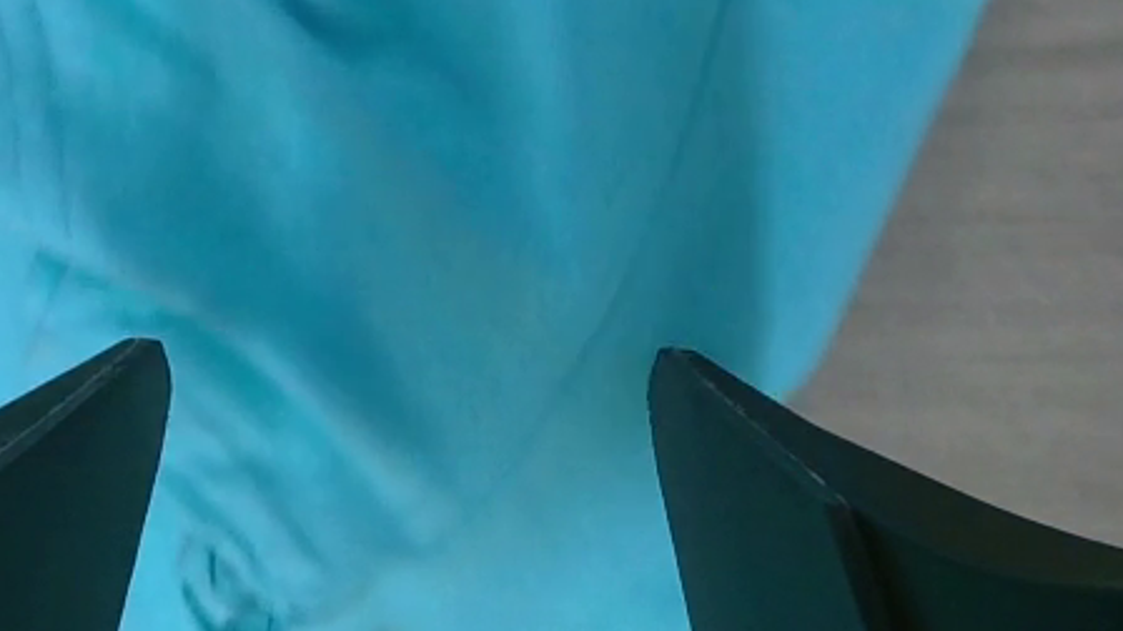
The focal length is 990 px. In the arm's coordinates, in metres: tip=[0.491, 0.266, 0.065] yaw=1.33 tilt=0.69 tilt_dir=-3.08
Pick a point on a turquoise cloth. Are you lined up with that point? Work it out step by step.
Turquoise cloth: at (419, 36)
Spot straight below the gripper: (435, 323)
Gap right in the image ≈ -0.004 m
Gap up in the image ≈ 0.049 m
Image right, in the arm's axes = (cos(yaw), sin(yaw)) = (cos(1.33), sin(1.33)) = (0.238, 0.971)
Image up, in the arm's axes = (-sin(yaw), cos(yaw)) = (-0.971, 0.238)
Move = gap right × image right + gap up × image up = -0.004 × (0.238, 0.971) + 0.049 × (-0.971, 0.238) = (-0.049, 0.008) m
Goal = tip + move = (0.491, 0.266) + (-0.049, 0.008) = (0.442, 0.274) m
Length of the move = √((-0.049)² + 0.008²) = 0.050 m
Lined up (within 0.02 m)? 0.050 ≥ 0.02, so no
